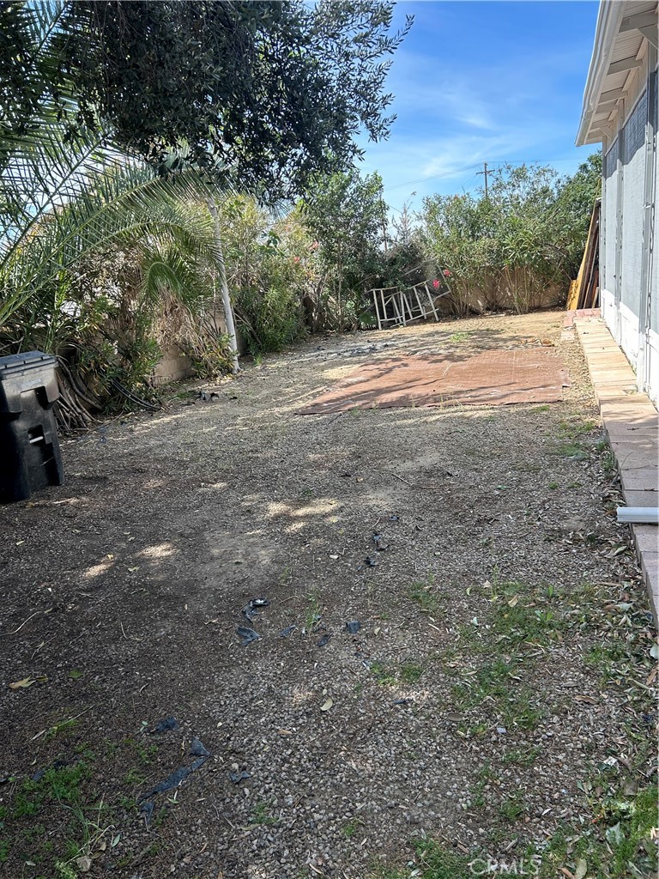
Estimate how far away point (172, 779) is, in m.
1.99
